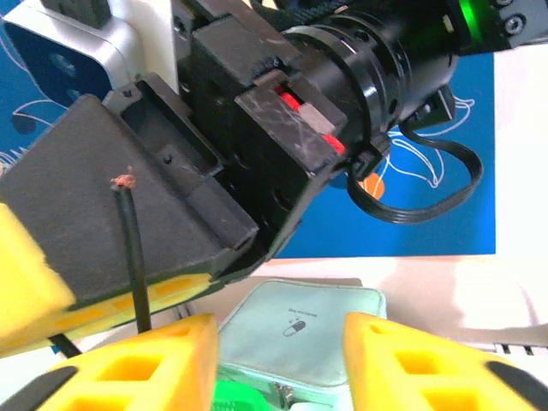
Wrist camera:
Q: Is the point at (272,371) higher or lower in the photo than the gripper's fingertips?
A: In the photo, the point at (272,371) appears lower than the gripper's fingertips.
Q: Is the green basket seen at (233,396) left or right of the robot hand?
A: Easy: left.
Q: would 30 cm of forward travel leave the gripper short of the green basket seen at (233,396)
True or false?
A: False
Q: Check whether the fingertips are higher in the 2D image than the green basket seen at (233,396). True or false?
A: True.
